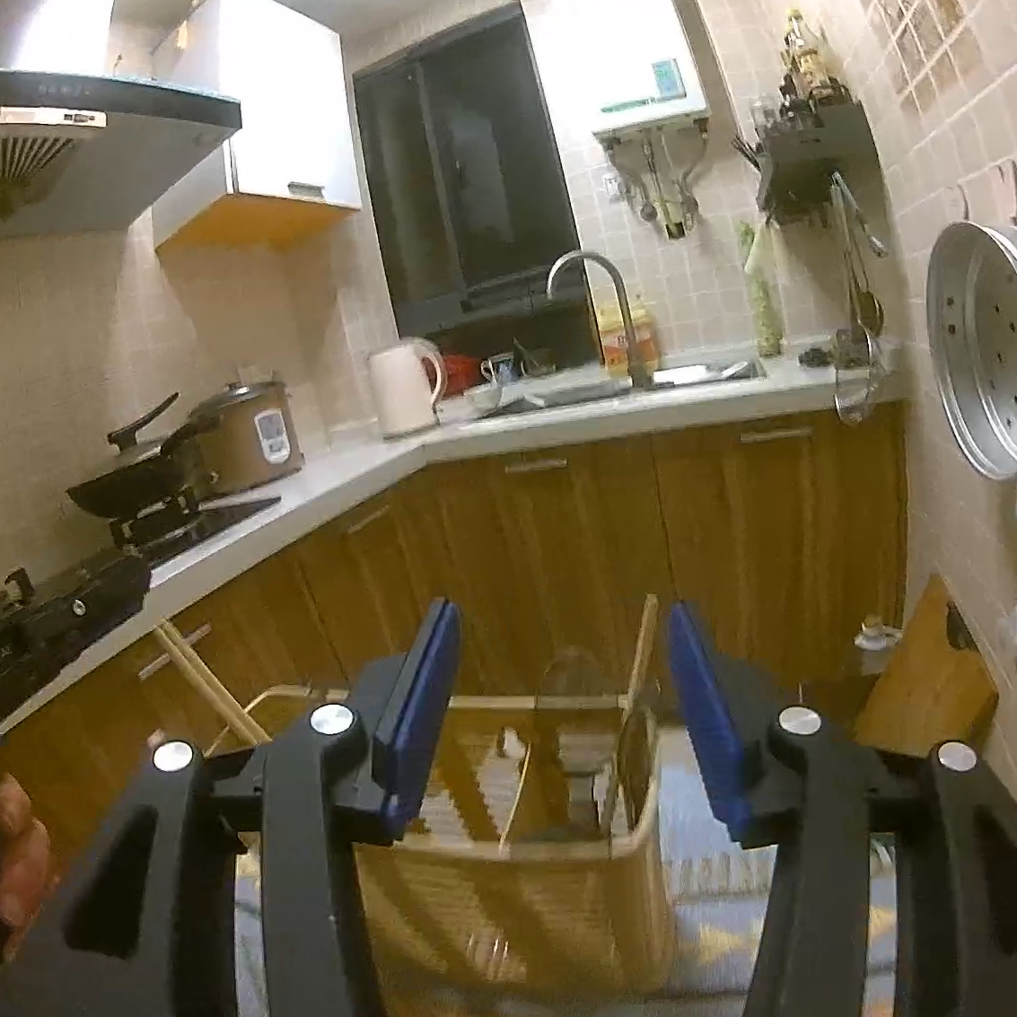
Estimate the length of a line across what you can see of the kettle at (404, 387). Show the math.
Physical span ≈ 19.6 cm
Opposite edges: (372, 396), (445, 377)
Span in pixels = √((445 - 372)² + (396 - 377)²) = 75 px
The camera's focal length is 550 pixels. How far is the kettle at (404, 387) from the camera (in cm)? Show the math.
Depth = focal length × physical span / span in pixels = 550 × 19.6 / 75 = 143.7 cm
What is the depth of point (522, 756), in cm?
21.1
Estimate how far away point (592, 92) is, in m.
1.267
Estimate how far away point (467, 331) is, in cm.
178.7
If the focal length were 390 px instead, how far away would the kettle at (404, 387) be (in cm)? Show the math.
Depth = focal length × physical span / span in pixels = 390 × 19.6 / 75 = 101.9 cm
